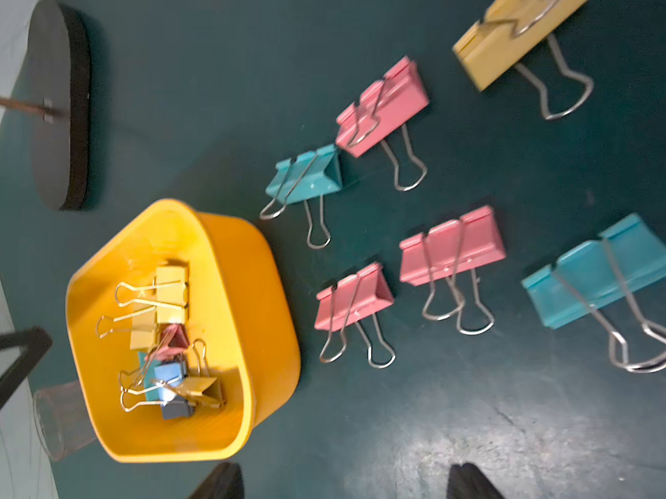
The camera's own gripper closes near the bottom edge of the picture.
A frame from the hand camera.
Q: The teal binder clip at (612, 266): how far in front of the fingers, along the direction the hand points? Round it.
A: 0.07 m
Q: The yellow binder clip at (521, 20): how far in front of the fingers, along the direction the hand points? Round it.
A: 0.13 m
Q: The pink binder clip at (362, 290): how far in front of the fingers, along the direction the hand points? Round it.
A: 0.13 m
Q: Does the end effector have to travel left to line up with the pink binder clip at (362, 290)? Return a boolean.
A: False
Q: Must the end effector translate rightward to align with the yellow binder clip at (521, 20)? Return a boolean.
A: True
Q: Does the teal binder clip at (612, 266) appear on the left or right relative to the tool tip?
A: Right
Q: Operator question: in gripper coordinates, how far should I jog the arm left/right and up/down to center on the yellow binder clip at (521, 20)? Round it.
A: Right by 0.08 m; up by 0.12 m
